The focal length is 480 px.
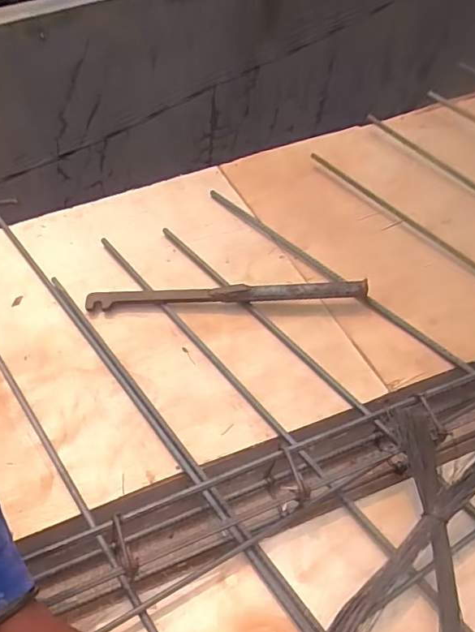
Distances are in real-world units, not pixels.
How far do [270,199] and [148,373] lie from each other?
430mm

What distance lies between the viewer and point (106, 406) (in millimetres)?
633

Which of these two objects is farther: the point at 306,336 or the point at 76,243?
the point at 76,243

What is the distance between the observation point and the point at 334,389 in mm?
667

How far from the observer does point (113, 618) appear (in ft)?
1.503

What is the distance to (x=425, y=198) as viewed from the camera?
3.087 feet

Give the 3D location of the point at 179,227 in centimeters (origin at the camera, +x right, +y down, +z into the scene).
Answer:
(-10.7, -15.1, 87.3)

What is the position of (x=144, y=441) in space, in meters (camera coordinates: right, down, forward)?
(-0.122, 0.166, 0.599)

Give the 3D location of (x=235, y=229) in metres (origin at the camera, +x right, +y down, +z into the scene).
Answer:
(-0.010, -0.147, 0.886)

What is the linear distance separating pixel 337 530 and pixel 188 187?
0.673 m

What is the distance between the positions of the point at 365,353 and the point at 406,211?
32.7 centimetres

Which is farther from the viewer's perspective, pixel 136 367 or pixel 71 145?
pixel 71 145

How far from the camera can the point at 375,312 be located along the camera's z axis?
0.754 meters

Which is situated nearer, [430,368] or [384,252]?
[430,368]

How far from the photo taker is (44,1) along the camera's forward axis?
1.466m

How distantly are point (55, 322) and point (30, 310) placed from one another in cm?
5.4

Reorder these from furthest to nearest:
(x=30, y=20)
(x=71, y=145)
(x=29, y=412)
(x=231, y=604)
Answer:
(x=71, y=145) → (x=30, y=20) → (x=29, y=412) → (x=231, y=604)

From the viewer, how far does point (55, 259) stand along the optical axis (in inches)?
31.88

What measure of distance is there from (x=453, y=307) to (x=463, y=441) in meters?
0.202

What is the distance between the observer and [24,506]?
1.762ft

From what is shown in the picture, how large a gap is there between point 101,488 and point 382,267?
21.90 inches

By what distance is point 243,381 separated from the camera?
0.678m

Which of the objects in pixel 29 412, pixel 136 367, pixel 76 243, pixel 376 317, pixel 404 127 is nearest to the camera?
pixel 29 412
